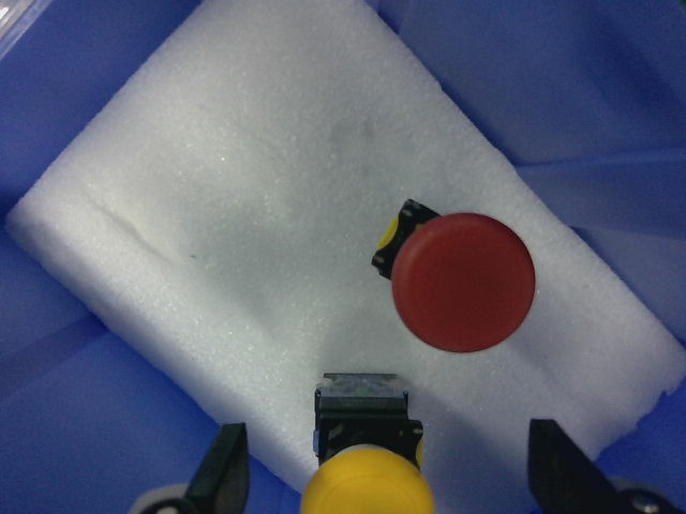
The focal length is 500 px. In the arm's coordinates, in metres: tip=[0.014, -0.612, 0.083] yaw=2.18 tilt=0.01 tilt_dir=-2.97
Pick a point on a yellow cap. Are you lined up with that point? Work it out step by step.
Yellow cap: at (370, 481)
Going straight down, the gripper lands at: (384, 436)
Error right in the picture ~ -0.006 m
Error up in the picture ~ -0.002 m
Picture right, in the arm's axes = (cos(yaw), sin(yaw)) = (cos(2.18), sin(2.18)) = (-0.572, 0.820)
Picture up, in the arm's axes = (-sin(yaw), cos(yaw)) = (-0.820, -0.572)
Move = error right * picture right + error up * picture up = -0.006 * (-0.572, 0.820) + (-0.002) * (-0.820, -0.572) = (0.005, -0.004) m
Goal = tip + move = (0.014, -0.612) + (0.005, -0.004) = (0.019, -0.616) m
Length of the move = sqrt(0.005**2 + (-0.004)**2) = 0.006 m
Lined up (within 0.02 m)? 0.006 < 0.02, so yes
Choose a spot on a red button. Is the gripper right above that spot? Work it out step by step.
Red button: at (463, 277)
Going straight down, the gripper lands at: (384, 436)
Error right in the picture ~ 0.019 m
Error up in the picture ~ 0.055 m
Picture right, in the arm's axes = (cos(yaw), sin(yaw)) = (cos(2.18), sin(2.18)) = (-0.572, 0.820)
Picture up, in the arm's axes = (-sin(yaw), cos(yaw)) = (-0.820, -0.572)
Move = error right * picture right + error up * picture up = 0.019 * (-0.572, 0.820) + 0.055 * (-0.820, -0.572) = (-0.056, -0.016) m
Goal = tip + move = (0.014, -0.612) + (-0.056, -0.016) = (-0.042, -0.628) m
Length of the move = sqrt((-0.056)**2 + (-0.016)**2) = 0.058 m
Lined up (within 0.02 m)? 0.058 >= 0.02, so no
